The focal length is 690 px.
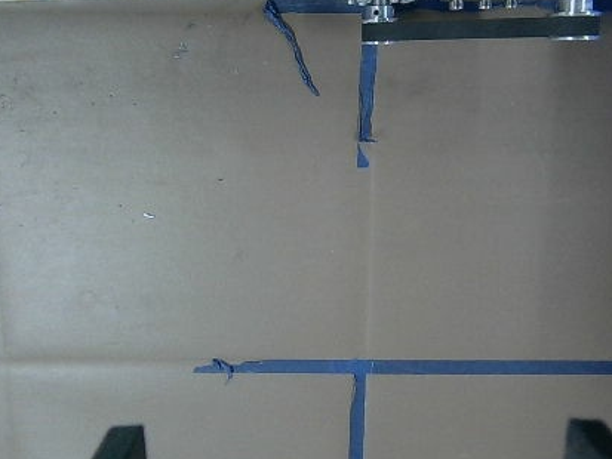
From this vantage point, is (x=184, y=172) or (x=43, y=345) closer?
(x=184, y=172)

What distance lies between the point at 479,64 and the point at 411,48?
0.145ft

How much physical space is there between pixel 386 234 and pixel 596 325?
158 millimetres

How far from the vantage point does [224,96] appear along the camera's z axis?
435mm

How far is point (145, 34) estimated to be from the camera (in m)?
0.425

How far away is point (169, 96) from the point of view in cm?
43.5

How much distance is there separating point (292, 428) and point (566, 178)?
25.3 centimetres

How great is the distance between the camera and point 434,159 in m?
0.445

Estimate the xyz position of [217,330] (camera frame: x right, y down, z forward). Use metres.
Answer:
(-0.061, 0.069, 0.475)

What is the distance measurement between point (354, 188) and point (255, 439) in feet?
0.633

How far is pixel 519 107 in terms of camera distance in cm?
43.6

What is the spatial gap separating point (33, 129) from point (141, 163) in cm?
7.2

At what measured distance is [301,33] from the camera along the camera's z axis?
42.4cm

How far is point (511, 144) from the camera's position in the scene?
1.451 feet

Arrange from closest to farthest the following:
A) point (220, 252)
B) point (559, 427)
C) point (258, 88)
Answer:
1. point (258, 88)
2. point (220, 252)
3. point (559, 427)

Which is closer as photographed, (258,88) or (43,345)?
(258,88)

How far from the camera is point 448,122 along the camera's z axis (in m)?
0.439

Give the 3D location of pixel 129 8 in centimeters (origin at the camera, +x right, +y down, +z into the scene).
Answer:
(-10.9, -13.8, 42.0)

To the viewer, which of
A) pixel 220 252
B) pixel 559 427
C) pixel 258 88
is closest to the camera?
pixel 258 88

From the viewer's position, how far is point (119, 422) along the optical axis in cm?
49.3

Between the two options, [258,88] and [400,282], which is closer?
[258,88]

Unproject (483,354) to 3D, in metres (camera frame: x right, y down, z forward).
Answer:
(0.122, 0.086, 0.480)

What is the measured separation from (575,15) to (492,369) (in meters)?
0.246
